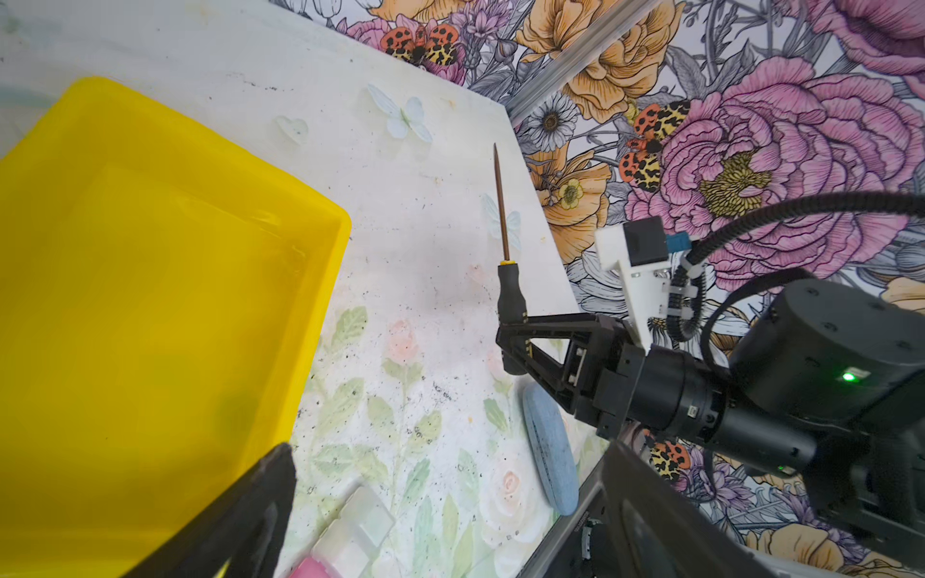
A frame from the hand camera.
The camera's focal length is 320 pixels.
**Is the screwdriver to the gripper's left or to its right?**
Right

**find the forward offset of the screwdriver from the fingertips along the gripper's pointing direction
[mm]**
175 mm

